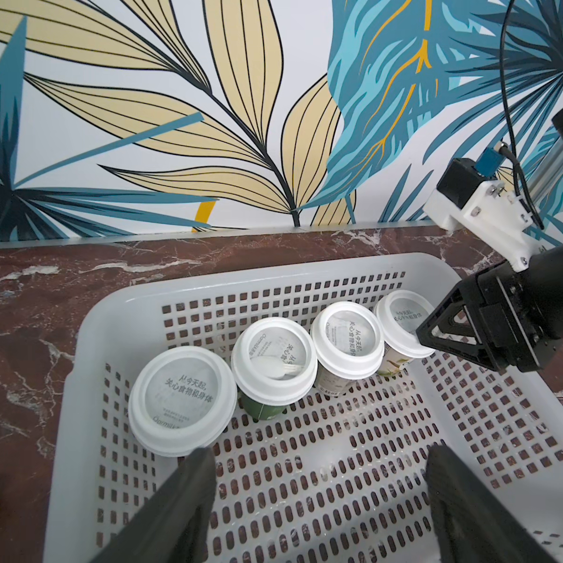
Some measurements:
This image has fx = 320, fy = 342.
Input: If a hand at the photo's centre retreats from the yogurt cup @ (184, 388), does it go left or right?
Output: Right.
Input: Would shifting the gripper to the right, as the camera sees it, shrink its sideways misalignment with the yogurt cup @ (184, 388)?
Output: No.
